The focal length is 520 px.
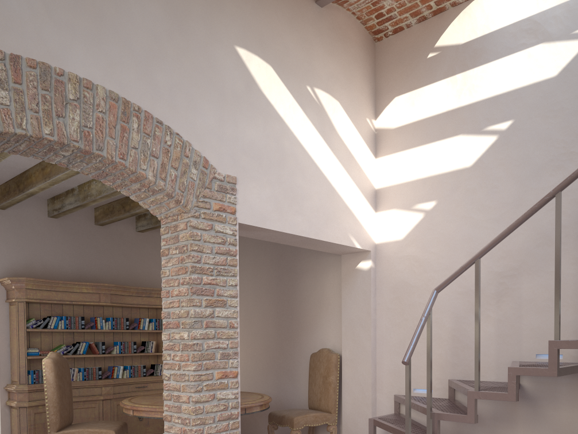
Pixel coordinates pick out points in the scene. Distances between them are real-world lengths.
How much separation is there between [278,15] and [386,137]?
1563 millimetres

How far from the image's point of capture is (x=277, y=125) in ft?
15.3

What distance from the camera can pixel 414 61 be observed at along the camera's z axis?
5.60 metres

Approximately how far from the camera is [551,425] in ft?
13.0

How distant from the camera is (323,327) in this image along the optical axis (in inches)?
228

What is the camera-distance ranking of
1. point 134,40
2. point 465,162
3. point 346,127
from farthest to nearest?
1. point 346,127
2. point 465,162
3. point 134,40

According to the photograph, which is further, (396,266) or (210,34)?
(396,266)

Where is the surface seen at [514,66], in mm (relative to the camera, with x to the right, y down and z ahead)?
(1920, -1232, 4862)

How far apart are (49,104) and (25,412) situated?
3423 mm

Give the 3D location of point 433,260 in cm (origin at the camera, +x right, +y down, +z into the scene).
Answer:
(138, 40, 502)

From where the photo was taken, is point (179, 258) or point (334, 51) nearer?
point (179, 258)

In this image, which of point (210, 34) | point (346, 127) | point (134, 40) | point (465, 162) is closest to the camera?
point (134, 40)

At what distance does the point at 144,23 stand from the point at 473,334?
3515mm

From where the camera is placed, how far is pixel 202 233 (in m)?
3.88

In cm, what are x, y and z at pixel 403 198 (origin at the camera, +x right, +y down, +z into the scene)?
(114, -17, 538)

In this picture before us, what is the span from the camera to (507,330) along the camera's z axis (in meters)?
4.38

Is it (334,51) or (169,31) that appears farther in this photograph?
(334,51)

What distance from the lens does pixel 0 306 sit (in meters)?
5.46

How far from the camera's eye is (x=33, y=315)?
18.5ft

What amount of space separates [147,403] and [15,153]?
2.42m

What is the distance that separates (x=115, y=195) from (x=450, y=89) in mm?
3285

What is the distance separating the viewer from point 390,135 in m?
5.63

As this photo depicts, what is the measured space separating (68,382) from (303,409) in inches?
95.0
